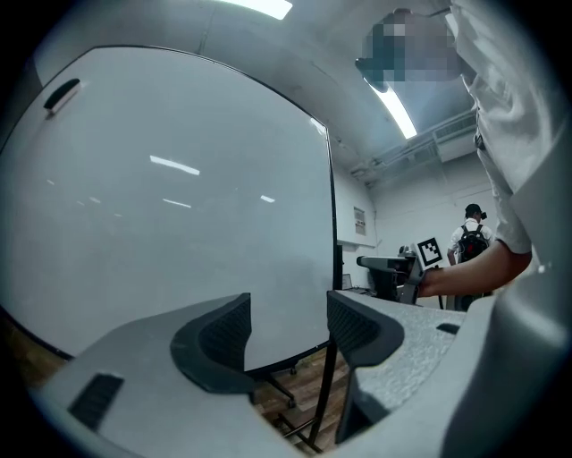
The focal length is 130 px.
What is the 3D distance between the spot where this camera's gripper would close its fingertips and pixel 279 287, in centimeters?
20.1

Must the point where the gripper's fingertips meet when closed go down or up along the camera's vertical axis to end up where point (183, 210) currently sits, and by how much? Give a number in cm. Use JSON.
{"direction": "up", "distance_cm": 8.5}

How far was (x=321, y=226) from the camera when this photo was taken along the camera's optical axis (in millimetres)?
408

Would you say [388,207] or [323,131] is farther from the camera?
[388,207]

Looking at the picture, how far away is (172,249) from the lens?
18.7 cm

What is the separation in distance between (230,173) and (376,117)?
2792 mm

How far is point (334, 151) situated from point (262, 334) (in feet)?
9.649

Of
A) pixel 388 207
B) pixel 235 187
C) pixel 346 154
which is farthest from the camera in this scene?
pixel 388 207

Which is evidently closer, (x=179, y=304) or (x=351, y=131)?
(x=179, y=304)

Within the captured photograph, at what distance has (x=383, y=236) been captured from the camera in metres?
2.847

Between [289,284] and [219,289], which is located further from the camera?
[289,284]

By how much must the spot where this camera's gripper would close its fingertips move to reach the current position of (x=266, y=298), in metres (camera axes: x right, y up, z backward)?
(-0.054, -0.098, -0.161)

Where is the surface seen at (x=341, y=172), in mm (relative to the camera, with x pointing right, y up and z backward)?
(1188, 1238, -2758)

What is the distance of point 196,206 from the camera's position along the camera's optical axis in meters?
0.220

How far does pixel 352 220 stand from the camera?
8.585 feet

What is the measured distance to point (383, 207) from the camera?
2938 millimetres

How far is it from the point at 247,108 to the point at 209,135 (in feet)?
0.563

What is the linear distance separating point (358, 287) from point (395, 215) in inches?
79.72

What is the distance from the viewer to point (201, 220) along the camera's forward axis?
22.3 cm

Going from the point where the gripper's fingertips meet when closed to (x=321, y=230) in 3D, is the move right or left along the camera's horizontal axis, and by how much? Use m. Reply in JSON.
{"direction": "right", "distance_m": 0.093}

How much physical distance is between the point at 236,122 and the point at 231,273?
1.209 feet

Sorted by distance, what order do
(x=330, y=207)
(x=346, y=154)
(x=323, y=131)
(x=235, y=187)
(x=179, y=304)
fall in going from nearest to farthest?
(x=179, y=304)
(x=235, y=187)
(x=330, y=207)
(x=323, y=131)
(x=346, y=154)

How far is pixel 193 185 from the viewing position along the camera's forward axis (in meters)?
0.221

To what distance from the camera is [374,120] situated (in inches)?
68.29

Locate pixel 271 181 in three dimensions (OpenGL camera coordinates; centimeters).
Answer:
(-4.2, 11.8, -32.7)

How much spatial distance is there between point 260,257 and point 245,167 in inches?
8.10

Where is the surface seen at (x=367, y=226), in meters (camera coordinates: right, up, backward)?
(1.858, 0.031, -2.897)
